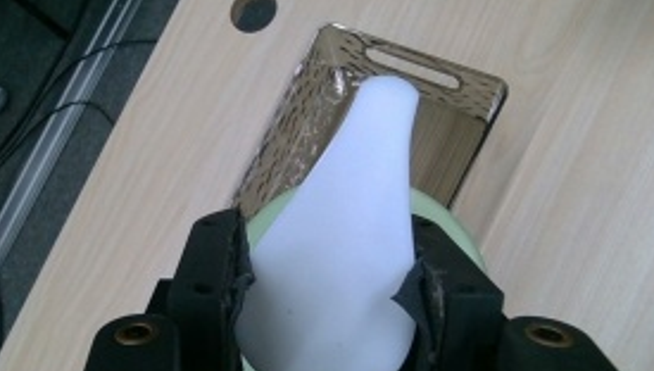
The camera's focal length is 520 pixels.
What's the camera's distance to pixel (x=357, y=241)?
95 mm
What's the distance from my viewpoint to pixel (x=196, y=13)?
539 mm
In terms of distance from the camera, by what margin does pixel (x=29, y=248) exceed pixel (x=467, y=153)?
741 mm
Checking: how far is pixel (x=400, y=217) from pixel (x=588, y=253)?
386 mm
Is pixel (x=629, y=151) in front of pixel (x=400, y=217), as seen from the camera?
no
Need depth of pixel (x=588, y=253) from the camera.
429 mm
